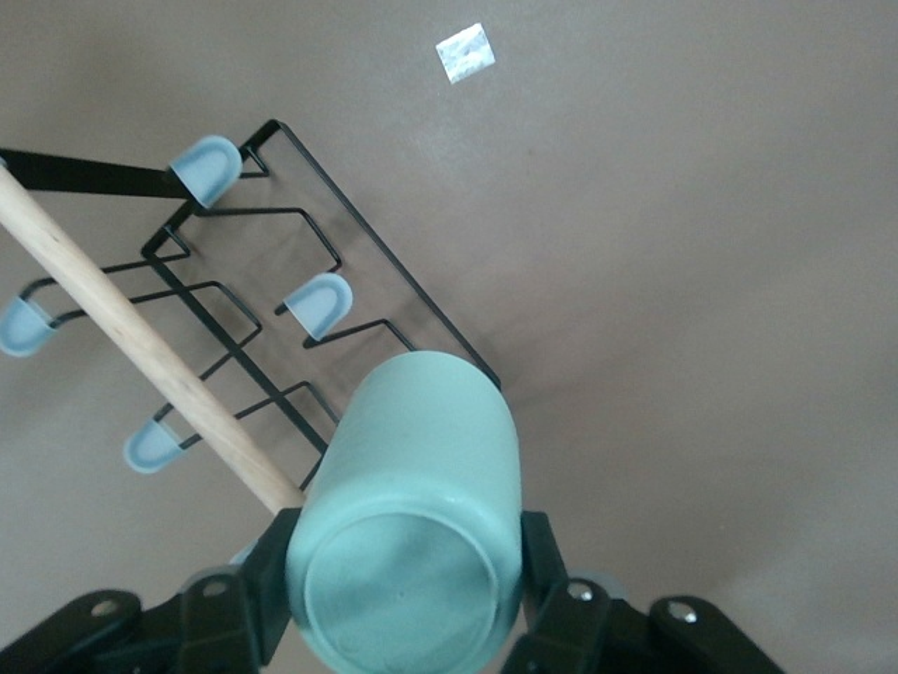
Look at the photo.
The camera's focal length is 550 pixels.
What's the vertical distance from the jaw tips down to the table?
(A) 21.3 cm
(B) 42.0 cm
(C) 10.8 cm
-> A
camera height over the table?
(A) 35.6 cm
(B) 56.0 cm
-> A
